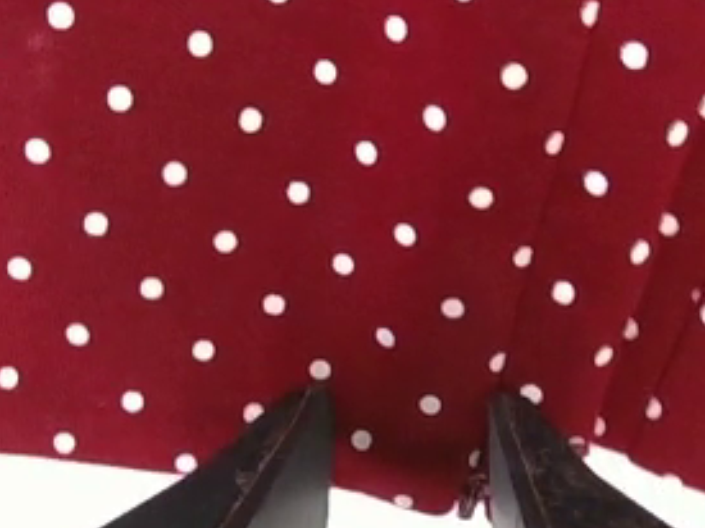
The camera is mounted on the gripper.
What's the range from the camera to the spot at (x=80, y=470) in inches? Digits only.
7.4
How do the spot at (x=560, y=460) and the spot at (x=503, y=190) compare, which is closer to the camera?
spot at (x=560, y=460)
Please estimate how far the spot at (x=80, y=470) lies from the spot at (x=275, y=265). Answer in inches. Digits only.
2.6
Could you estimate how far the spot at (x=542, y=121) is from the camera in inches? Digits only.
5.3
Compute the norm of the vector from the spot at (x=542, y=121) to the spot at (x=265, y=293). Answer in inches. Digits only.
1.9
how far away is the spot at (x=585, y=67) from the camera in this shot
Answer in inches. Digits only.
5.2
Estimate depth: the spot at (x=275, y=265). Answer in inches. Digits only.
5.8
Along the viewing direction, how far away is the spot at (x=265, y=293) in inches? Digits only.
5.9
